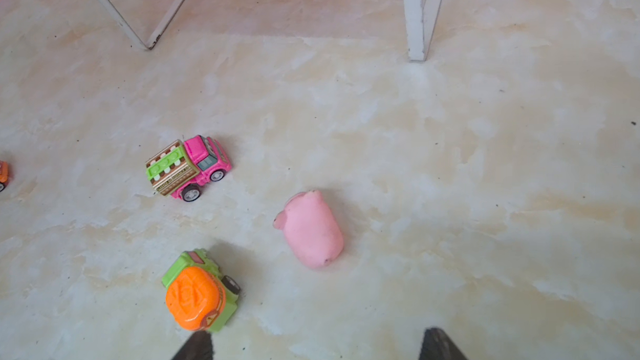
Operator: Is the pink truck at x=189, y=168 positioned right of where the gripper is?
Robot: no
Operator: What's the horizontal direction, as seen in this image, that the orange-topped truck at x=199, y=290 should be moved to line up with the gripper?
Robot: right
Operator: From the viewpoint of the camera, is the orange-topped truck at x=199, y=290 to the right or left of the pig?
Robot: left
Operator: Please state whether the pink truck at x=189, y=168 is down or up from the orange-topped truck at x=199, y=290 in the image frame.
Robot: up
